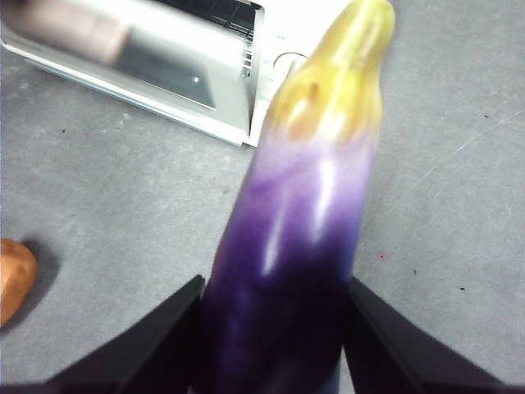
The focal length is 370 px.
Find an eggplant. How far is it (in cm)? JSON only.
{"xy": [276, 293], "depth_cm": 8.5}
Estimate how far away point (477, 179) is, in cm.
45.4
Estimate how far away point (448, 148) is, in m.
0.467
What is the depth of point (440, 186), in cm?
44.3
